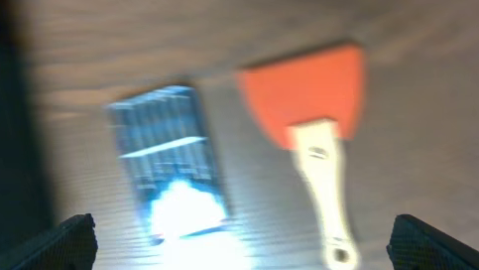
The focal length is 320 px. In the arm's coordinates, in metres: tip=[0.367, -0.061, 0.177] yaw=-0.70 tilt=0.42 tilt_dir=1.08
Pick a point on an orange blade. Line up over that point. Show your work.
Orange blade: pixel (305, 88)
Spot straight below the gripper: (260, 159)
Error right in the image ≈ 0.038 m
Error up in the image ≈ 0.061 m
Image right, in the arm's axes = (cos(yaw), sin(yaw)) = (cos(-0.70), sin(-0.70)) = (0.765, -0.644)
Image up, in the arm's axes = (-sin(yaw), cos(yaw)) = (0.644, 0.765)
Move = error right · image right + error up · image up = 0.038 · (0.765, -0.644) + 0.061 · (0.644, 0.765) = (0.068, 0.022) m
New position = tip + move = (0.367, -0.061) + (0.068, 0.022) = (0.435, -0.039) m
Distance to move = √(0.068² + 0.022²) = 0.071 m
Lined up before moving (within 0.02 m)? 0.071 ≥ 0.02, so no
